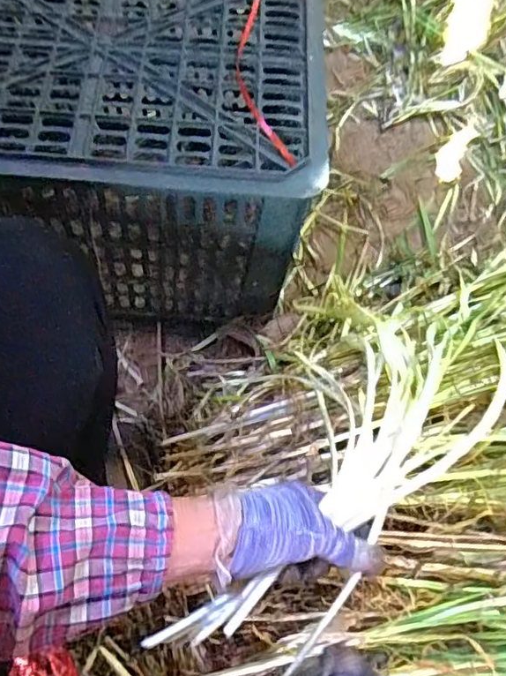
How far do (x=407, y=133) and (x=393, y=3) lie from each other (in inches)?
12.20

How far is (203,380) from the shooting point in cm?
73.0

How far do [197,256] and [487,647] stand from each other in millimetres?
494

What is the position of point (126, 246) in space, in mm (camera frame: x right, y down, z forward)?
(-155, -107, 635)

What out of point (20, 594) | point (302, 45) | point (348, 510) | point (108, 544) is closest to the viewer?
point (20, 594)

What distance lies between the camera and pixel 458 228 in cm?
94.5

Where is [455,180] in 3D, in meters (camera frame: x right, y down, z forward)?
(0.330, -0.263, 0.994)

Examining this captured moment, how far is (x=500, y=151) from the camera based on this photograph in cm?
104.8

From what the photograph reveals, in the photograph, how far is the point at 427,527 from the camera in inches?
21.99

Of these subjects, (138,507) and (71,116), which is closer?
(138,507)

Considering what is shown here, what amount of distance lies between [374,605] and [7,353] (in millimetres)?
602

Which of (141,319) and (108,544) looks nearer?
(108,544)

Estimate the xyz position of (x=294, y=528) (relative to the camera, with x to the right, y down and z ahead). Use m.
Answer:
(0.026, 0.134, 0.382)

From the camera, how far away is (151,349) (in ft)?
2.532

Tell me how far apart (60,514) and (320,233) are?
67.5 centimetres

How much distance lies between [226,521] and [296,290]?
0.537m

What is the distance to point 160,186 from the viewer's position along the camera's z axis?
522 mm

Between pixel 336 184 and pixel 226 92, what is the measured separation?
0.414 meters

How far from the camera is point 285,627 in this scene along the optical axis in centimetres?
53.3

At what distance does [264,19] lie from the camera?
669 mm

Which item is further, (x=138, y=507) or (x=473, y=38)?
(x=473, y=38)

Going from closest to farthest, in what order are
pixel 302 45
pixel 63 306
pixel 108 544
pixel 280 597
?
pixel 108 544 → pixel 280 597 → pixel 302 45 → pixel 63 306

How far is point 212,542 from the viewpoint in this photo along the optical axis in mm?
364
